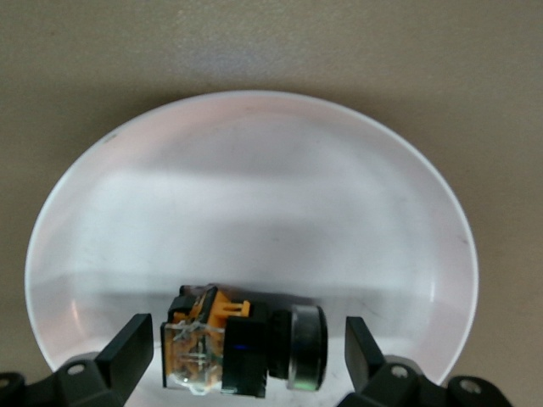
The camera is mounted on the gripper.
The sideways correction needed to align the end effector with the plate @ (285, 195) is 1.6cm to the right.
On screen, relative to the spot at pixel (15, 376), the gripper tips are higher.
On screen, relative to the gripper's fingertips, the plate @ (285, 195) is higher.
